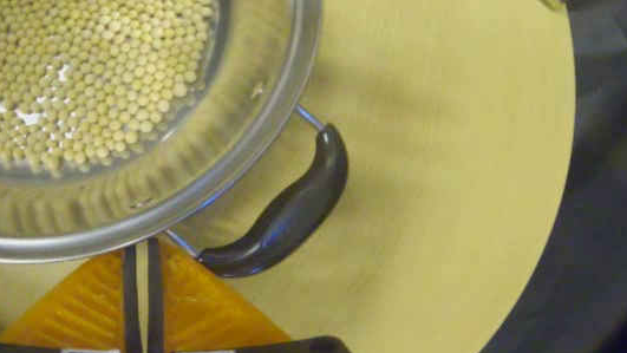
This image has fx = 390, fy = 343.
Is the pot located at (58, 39) nearer the camera than point (313, 138), or is it the reverse? pot located at (58, 39)
Could you estimate how far the tabletop located at (446, 108) is from the camera, in cm? Digits only. 28.2
Given 62 centimeters, is point (374, 261) nearer the camera than that? Answer yes or no. yes
Camera distance of point (125, 266), in cm? Digits only. 11.7
Is the distance from the camera to point (32, 100) greater than the distance to point (327, 287)? Answer yes or no. no
